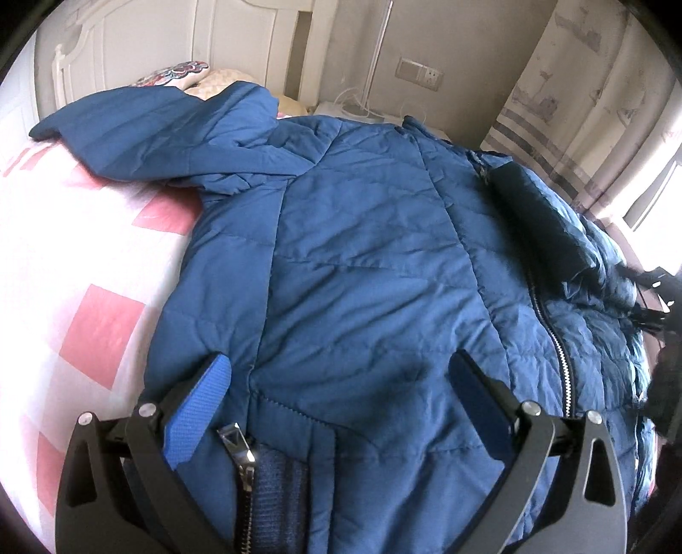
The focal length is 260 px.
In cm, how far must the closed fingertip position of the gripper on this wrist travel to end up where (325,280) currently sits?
3.6

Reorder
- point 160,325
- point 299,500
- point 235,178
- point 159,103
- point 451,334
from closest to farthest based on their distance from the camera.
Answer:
point 299,500 → point 160,325 → point 451,334 → point 235,178 → point 159,103

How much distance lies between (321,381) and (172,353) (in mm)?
65

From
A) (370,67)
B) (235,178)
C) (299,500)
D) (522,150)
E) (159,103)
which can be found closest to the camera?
(299,500)

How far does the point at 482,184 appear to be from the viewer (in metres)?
0.265

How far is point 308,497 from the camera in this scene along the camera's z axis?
0.244 feet

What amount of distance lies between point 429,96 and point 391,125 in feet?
2.398

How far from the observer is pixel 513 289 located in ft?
0.544

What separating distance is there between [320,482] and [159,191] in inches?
8.94

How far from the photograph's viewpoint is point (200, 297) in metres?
0.110

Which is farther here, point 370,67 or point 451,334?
point 370,67

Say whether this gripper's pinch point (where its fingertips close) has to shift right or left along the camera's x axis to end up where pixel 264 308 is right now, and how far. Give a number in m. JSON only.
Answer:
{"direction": "left", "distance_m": 0.034}

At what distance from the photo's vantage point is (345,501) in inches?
2.93

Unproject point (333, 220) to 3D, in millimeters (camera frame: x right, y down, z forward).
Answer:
(-4, -38, 165)

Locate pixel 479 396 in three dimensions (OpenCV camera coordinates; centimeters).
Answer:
(5.1, 4.2, 8.0)

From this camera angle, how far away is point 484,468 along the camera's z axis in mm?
85

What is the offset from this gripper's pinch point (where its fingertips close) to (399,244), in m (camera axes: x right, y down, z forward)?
(0.038, -0.058, 0.035)

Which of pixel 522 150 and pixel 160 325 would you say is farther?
pixel 522 150

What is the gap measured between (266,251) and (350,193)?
0.284 feet

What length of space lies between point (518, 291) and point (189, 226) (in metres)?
0.243

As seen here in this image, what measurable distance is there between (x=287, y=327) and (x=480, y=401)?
86 millimetres

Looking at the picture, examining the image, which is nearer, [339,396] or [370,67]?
[339,396]

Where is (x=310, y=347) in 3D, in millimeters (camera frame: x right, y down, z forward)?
(-13, 29, 111)

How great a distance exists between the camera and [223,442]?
8.1 centimetres

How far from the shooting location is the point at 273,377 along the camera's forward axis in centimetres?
10.1

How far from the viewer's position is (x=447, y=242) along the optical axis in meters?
0.180

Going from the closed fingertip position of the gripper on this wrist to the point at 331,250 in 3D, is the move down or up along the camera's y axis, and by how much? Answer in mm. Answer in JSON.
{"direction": "up", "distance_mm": 51}
